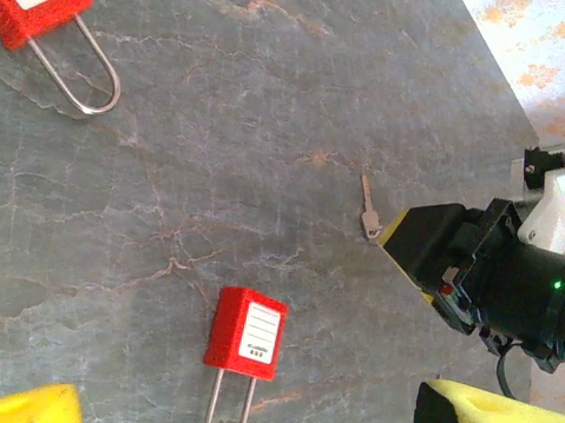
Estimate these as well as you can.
i need the depth for the red padlock near <247, 330>
9.9 in

Distance of the spot at pixel <346, 315> from the lens?
14.1 in

Of the two, the spot at pixel <104, 285> and the spot at pixel <251, 53>, which one is farther back?
the spot at pixel <251, 53>

